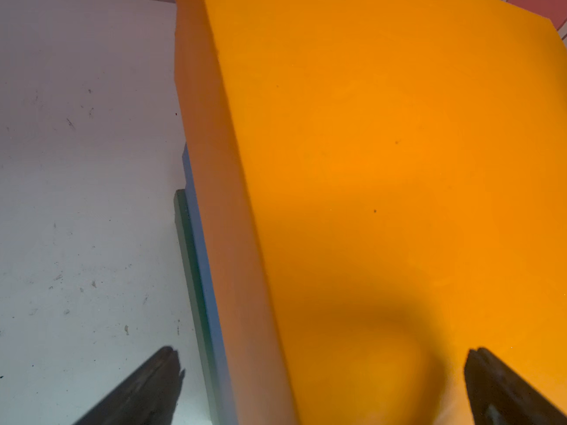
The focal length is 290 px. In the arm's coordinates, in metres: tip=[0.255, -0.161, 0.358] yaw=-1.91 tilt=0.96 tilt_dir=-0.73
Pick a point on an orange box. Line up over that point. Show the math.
Orange box: at (429, 216)
Going straight down, the gripper lands at: (318, 363)
Offset right in the image ≈ 0.042 m
Offset up in the image ≈ 0.050 m
Image right, in the arm's axes = (cos(yaw), sin(yaw)) = (cos(-1.91), sin(-1.91)) = (-0.333, -0.943)
Image up, in the arm's axes = (-sin(yaw), cos(yaw)) = (0.943, -0.333)
Move = offset right × image right + offset up × image up = 0.042 × (-0.333, -0.943) + 0.050 × (0.943, -0.333) = (0.033, -0.056) m
Target = tip + move = (0.255, -0.161) + (0.033, -0.056) = (0.288, -0.217) m
Distance to move = √(0.033² + (-0.056)²) = 0.065 m
Lined up before the move (within 0.02 m)? 0.065 ≥ 0.02, so no
